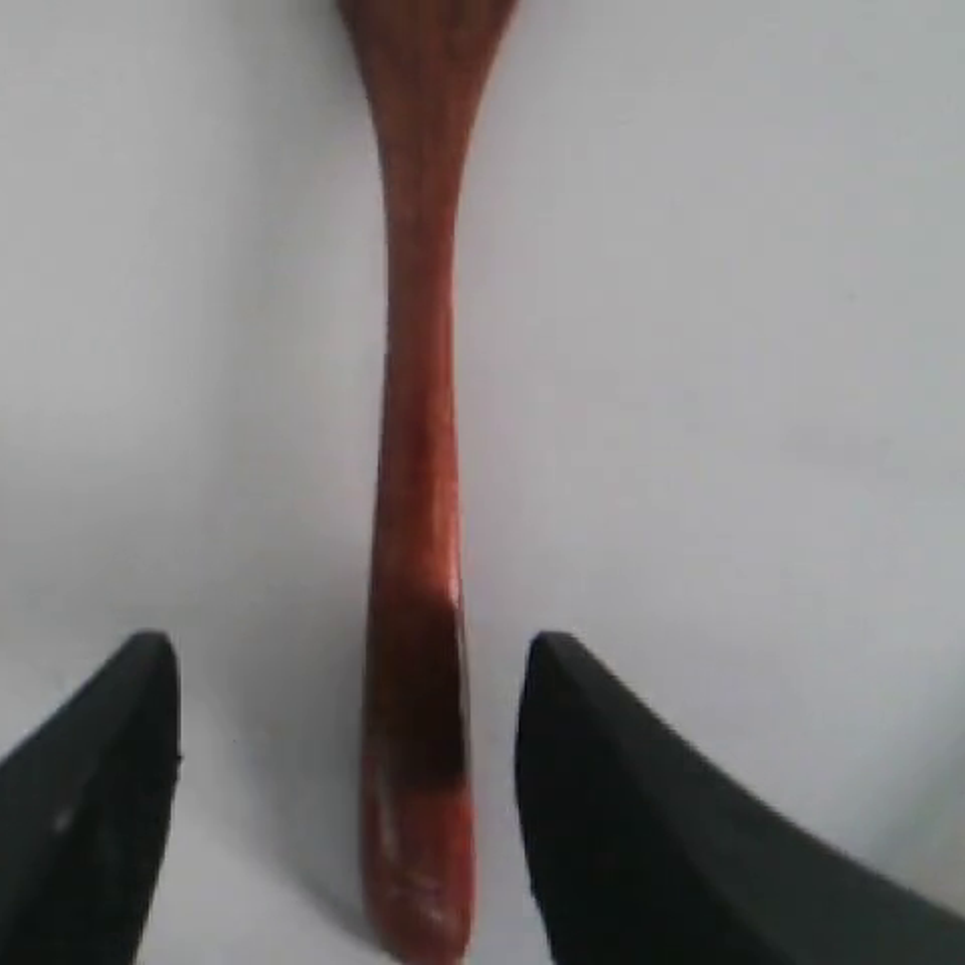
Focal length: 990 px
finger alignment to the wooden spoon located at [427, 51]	0.4 inches right, then 2.9 inches up
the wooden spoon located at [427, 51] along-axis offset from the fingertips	1.3 inches
